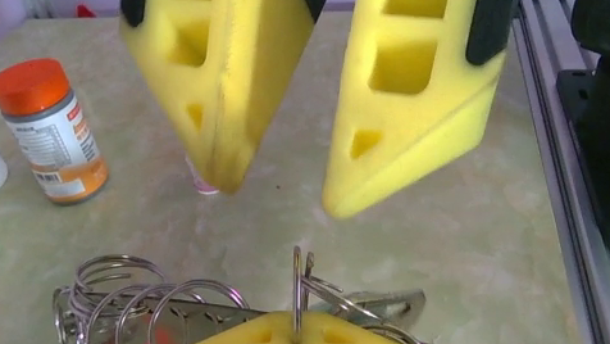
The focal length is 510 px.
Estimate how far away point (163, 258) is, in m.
0.353
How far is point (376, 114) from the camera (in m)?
0.086
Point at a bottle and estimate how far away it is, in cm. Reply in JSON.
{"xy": [32, 93], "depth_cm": 35.3}
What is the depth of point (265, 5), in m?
0.110
